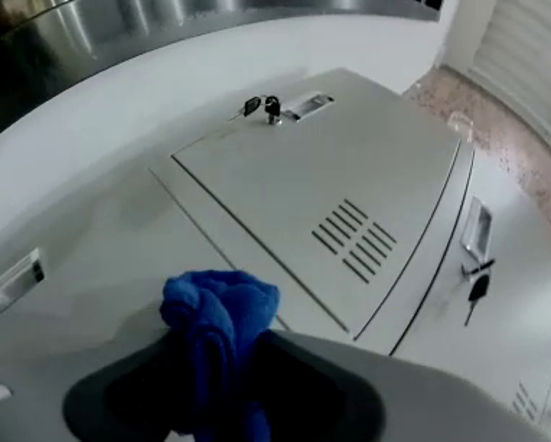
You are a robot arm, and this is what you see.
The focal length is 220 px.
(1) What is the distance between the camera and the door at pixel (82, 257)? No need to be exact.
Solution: ~0.15 meters.
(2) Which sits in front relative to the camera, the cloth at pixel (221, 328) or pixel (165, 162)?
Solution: The cloth at pixel (221, 328).
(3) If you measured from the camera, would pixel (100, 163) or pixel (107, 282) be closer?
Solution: Pixel (107, 282).
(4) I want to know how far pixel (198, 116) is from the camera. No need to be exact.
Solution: ~0.31 meters.
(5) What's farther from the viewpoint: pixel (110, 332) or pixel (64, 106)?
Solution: Pixel (64, 106).
